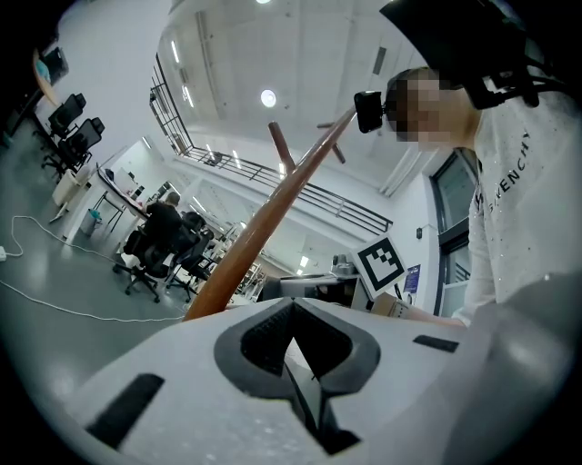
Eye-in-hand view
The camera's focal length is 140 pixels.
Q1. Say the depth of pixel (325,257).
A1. Roughly 4.55 m.

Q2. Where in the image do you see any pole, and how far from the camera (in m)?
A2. (265,231), 0.16 m

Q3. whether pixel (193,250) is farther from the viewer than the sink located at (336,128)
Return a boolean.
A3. I can't answer that: there isn't a sink in the photo.

